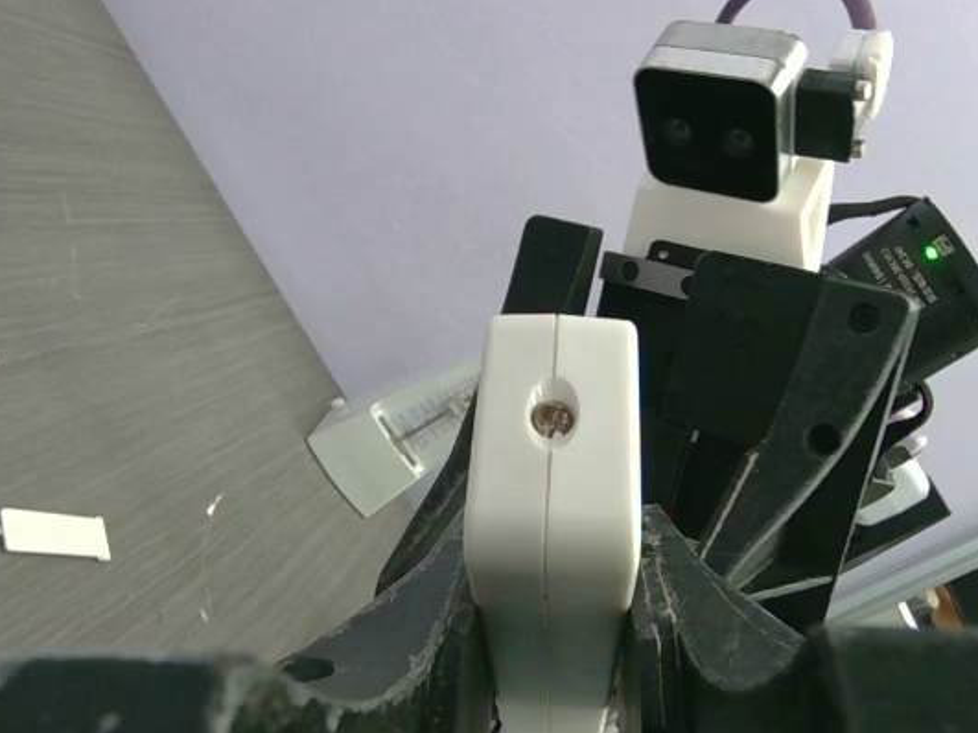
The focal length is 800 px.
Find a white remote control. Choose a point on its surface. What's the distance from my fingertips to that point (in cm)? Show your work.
Where the fingertips would meet: at (565, 511), depth ≈ 14.9 cm
White remote control: at (553, 503), depth ≈ 8.8 cm
Ahead = object depth − fingertip depth = 8.8 − 14.9 = -6.1 cm
Right of the fingertips ≈ 0.0 cm
Down from the fingertips ≈ -0.8 cm
Total distance = √(ahead² + right² + down²) = √((-6.1)² + 0.0² + (-0.8)²) = 6.2 cm
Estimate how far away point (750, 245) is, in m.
0.23
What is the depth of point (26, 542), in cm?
40.9
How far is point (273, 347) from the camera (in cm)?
74.2
